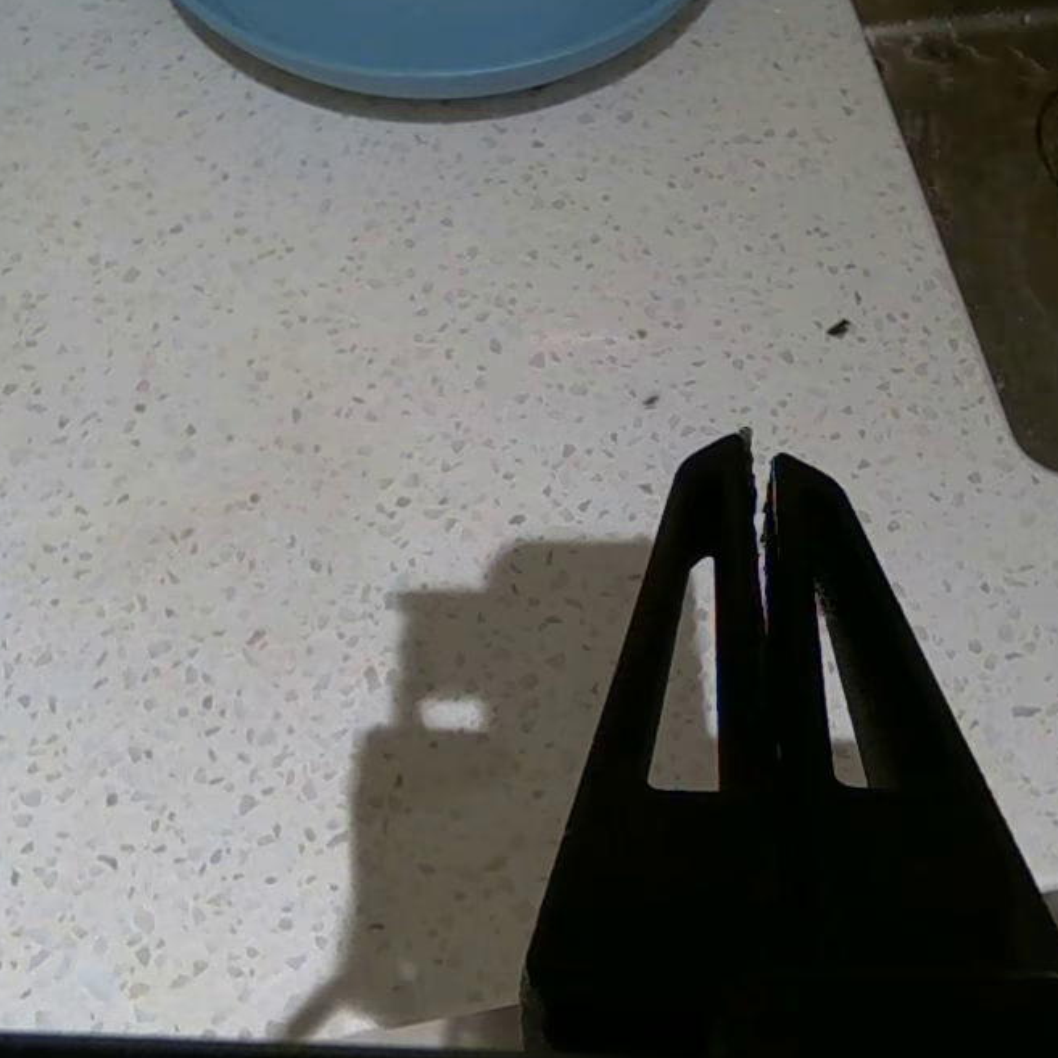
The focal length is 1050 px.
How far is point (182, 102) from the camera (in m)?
0.302
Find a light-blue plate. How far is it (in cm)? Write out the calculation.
Position in the image: (437, 10)
Edges: (189, 15), (677, 15)
Span in the image = 677 - 189 = 488 px
Actual span ~ 13.7 cm
Distance from the camera = focal length * actual span / span in the image = 1050 * 13.7 / 488 = 29.5 cm
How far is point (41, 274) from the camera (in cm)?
27.6
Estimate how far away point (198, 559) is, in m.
0.248
